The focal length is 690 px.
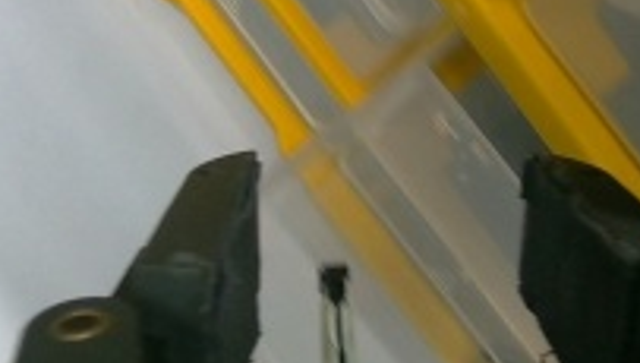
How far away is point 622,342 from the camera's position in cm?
7.4

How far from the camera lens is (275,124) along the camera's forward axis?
1.030 feet

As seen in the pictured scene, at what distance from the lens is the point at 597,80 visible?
134 millimetres

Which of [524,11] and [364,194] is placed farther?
[364,194]

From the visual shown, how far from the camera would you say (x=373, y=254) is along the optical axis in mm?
322

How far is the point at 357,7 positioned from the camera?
19.3 cm

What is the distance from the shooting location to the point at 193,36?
0.337m

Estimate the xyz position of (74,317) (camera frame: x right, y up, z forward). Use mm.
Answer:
(-25, -14, 71)

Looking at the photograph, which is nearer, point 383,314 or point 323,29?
point 323,29

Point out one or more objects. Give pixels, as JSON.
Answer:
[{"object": "small glass vial", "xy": [342, 355]}]

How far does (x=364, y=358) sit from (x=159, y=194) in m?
0.124

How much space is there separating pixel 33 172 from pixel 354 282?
158 millimetres

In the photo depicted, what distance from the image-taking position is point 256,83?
0.311 metres

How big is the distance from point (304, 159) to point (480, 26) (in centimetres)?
18.4

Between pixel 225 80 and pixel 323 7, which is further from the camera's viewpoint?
pixel 225 80

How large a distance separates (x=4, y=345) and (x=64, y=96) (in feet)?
0.377

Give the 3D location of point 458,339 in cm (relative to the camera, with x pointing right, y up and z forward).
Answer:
(6.2, -7.0, 30.6)

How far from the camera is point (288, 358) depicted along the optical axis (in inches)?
12.73
